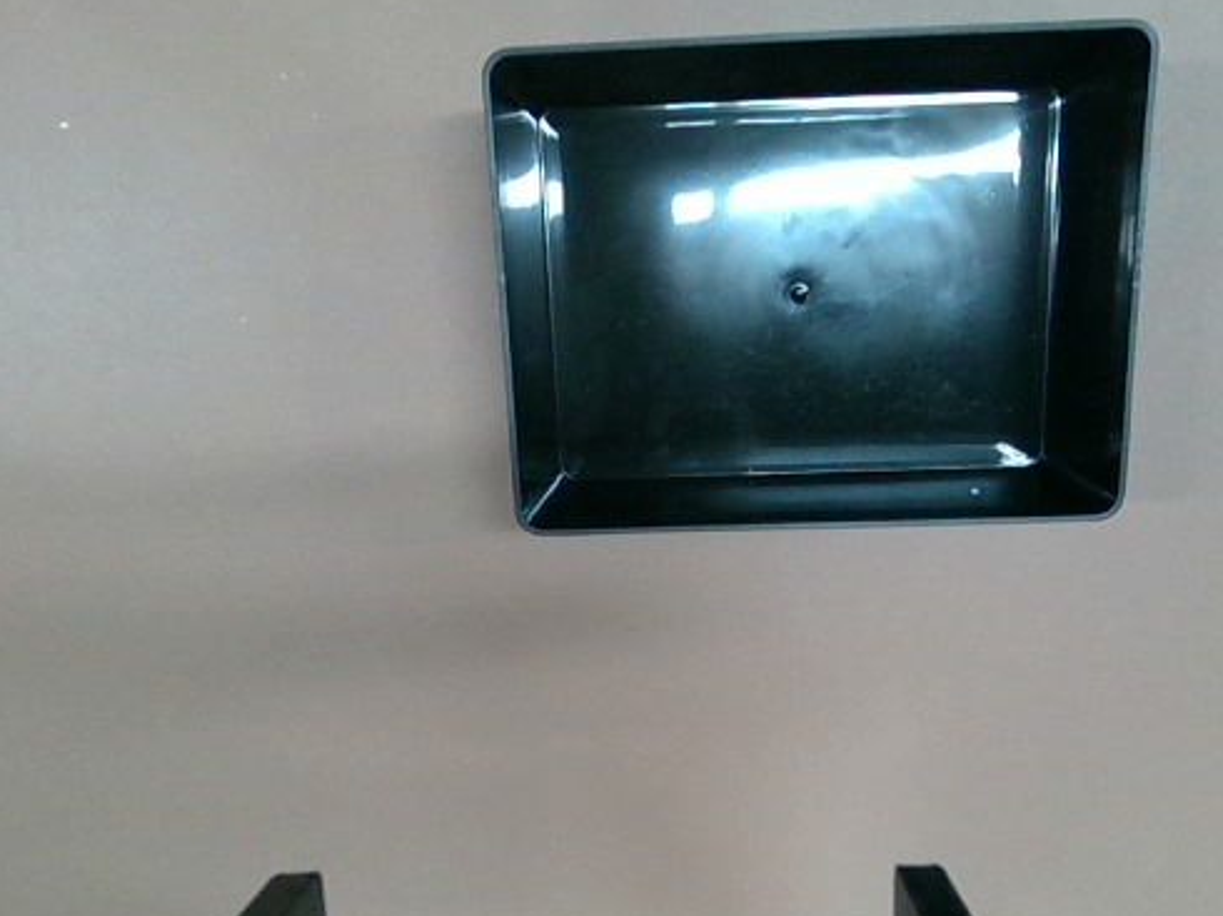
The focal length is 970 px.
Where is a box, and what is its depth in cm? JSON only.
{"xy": [1074, 283], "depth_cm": 54.6}
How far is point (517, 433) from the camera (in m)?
0.536
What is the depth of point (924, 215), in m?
0.564
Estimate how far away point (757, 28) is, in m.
0.543
